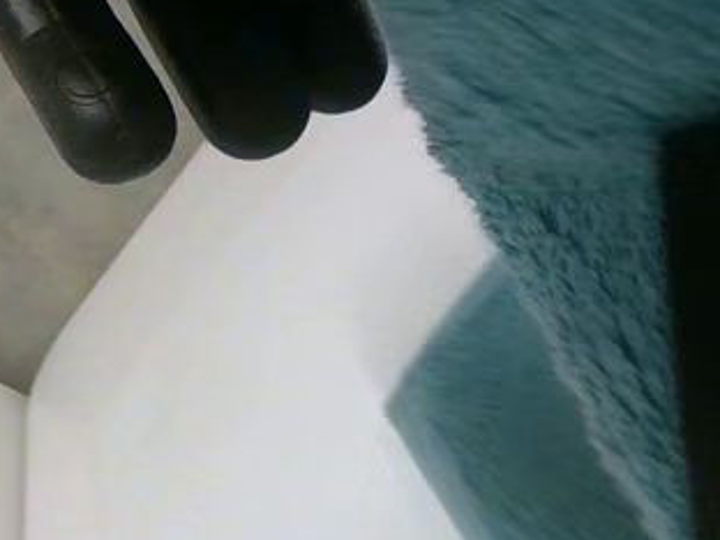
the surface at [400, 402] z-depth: 31.9 cm.
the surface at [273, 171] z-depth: 50.7 cm.
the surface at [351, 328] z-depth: 36.6 cm.
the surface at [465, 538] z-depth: 26.6 cm.
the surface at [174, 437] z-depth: 43.1 cm.
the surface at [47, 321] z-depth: 63.6 cm.
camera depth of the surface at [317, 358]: 37.4 cm.
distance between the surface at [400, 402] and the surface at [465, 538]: 6.4 cm.
